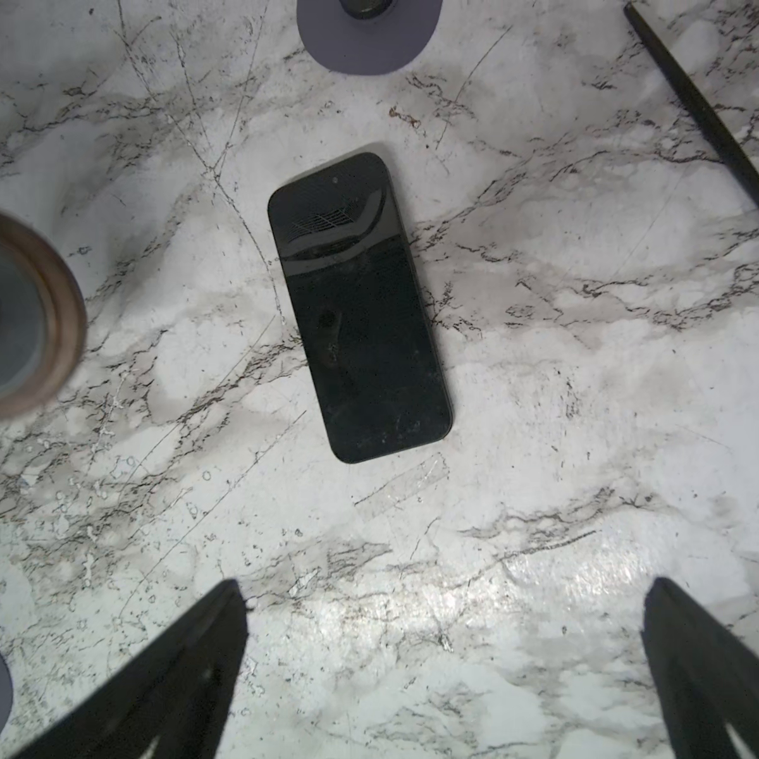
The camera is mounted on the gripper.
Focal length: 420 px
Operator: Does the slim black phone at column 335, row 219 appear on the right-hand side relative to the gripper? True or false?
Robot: False.
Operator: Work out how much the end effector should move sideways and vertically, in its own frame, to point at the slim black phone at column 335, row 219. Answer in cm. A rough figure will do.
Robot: 5cm to the left, then 5cm up.
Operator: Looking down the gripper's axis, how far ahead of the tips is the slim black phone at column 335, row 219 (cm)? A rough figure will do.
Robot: ~17cm.
